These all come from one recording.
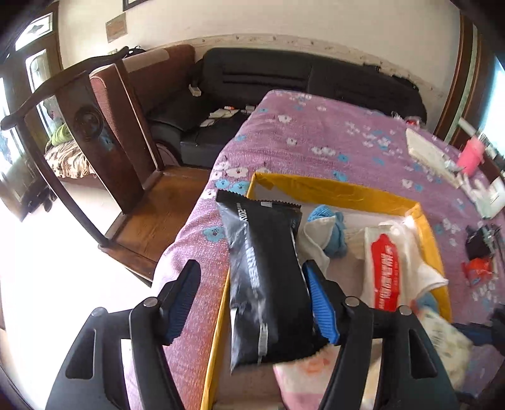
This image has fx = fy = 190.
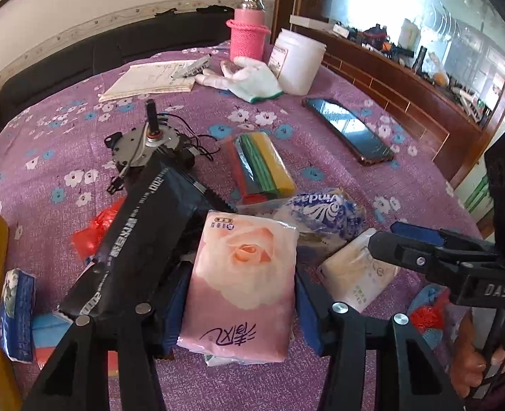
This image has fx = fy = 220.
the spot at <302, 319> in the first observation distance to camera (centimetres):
8.4
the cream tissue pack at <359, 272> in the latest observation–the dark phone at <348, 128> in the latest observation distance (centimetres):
22.8
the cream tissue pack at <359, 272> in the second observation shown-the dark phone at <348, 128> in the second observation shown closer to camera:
cream tissue pack
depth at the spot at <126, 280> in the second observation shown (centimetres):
9.0
